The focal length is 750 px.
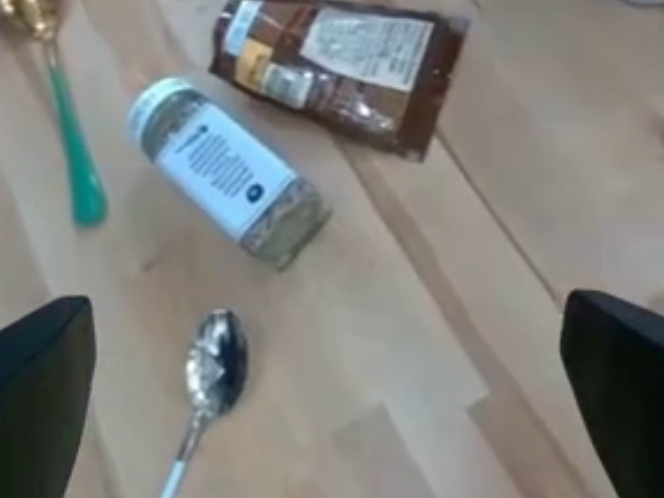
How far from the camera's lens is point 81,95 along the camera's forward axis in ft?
1.444

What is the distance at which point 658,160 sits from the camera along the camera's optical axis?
341mm

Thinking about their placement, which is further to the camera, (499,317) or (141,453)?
(141,453)

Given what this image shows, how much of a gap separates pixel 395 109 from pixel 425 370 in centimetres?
12.9

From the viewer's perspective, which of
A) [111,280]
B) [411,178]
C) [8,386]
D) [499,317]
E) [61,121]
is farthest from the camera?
[61,121]

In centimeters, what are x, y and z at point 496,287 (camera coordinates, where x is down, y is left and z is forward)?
(1.7, -7.3, 34.5)

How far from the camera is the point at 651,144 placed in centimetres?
34.3

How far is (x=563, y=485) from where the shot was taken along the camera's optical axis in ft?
1.042

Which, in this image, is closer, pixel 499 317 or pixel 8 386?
pixel 8 386

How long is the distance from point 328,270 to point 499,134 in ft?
0.343

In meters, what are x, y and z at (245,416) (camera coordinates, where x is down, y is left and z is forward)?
(0.079, 0.042, 0.361)

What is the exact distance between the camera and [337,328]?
360mm

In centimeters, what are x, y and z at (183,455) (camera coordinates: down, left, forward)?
(9.9, 7.2, 36.3)

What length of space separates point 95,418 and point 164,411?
4.0 cm

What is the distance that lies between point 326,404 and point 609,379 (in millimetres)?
262

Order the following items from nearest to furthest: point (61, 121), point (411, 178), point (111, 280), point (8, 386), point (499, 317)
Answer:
point (8, 386) < point (499, 317) < point (411, 178) < point (111, 280) < point (61, 121)

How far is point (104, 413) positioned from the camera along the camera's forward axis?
1.250 feet

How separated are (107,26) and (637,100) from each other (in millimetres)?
304

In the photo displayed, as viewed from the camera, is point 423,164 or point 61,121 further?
point 61,121

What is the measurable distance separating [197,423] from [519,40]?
245 mm

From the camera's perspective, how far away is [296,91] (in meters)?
0.378

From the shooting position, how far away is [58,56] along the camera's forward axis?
45.3cm

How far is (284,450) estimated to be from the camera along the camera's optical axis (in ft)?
1.154
